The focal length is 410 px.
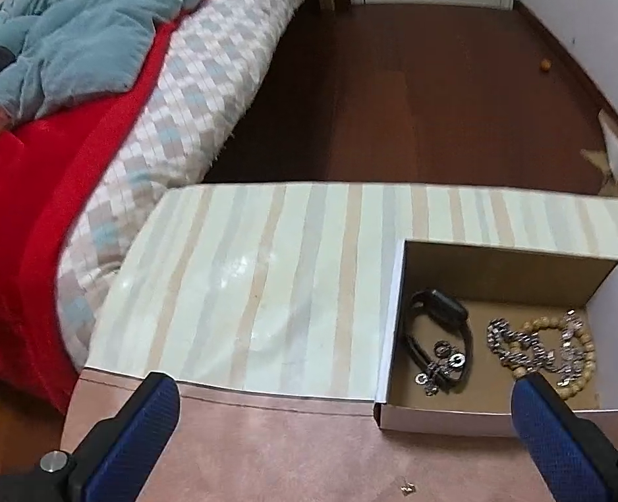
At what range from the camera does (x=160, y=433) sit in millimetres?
97

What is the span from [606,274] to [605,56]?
1345mm

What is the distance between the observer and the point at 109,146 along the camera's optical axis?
46.1cm

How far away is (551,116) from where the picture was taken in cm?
116.6

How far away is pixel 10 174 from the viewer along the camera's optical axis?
45.1 cm

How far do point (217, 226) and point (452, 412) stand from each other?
293 mm

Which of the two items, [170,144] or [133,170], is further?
[170,144]

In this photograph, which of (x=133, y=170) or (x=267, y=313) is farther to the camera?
(x=133, y=170)

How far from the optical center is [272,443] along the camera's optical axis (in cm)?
27.0

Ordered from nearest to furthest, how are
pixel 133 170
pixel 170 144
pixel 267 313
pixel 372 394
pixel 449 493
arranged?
pixel 449 493 < pixel 372 394 < pixel 267 313 < pixel 133 170 < pixel 170 144

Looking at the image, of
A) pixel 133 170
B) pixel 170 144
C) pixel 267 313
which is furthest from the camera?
pixel 170 144

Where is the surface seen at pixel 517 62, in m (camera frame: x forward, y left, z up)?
(1.410, -0.862, 0.804)

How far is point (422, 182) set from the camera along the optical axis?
103.4 cm

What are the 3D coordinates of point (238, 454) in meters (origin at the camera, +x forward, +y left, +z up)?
(0.266, 0.054, -0.148)

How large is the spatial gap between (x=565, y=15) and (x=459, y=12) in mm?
655

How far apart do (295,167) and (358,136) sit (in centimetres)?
22.2

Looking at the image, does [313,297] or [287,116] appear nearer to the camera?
[313,297]

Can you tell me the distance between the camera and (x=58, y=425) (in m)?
0.718

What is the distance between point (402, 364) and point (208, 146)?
40.5 centimetres

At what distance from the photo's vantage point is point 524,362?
0.269 metres

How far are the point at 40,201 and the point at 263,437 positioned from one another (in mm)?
359

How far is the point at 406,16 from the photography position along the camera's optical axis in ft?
5.832

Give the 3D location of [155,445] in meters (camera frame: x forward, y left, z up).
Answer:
(0.092, 0.041, -0.050)
